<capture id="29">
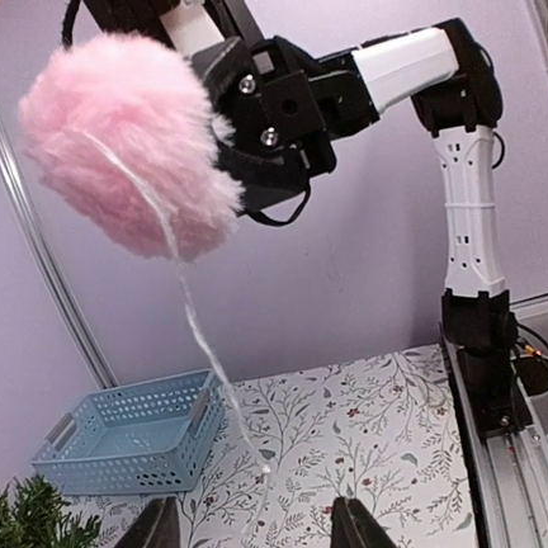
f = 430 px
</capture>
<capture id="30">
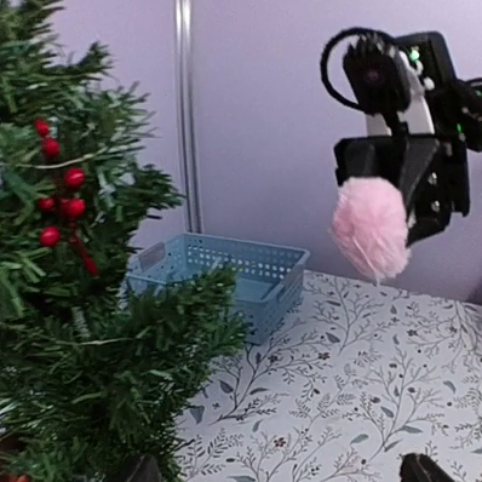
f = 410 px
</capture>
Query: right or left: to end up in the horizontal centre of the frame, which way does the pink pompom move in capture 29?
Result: right
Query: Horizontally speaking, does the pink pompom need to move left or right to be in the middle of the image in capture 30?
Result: left
